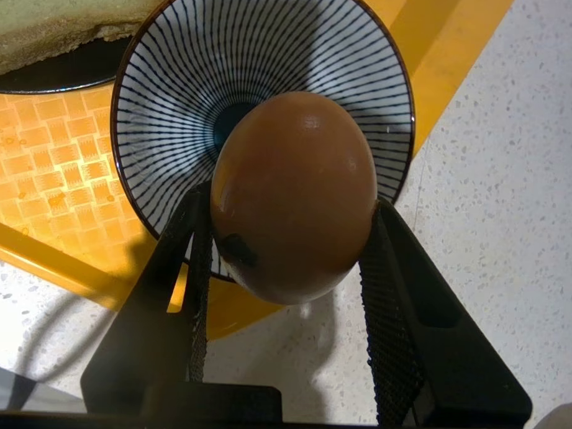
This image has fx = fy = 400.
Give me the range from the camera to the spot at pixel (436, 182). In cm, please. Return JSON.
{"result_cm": 23.7}

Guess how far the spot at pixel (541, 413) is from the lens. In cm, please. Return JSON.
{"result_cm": 31.7}

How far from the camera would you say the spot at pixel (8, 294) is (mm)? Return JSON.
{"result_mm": 175}

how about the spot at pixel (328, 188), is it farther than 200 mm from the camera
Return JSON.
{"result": false}

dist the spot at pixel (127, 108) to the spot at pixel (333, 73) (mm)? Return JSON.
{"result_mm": 74}

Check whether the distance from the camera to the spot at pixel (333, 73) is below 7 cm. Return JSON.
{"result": false}

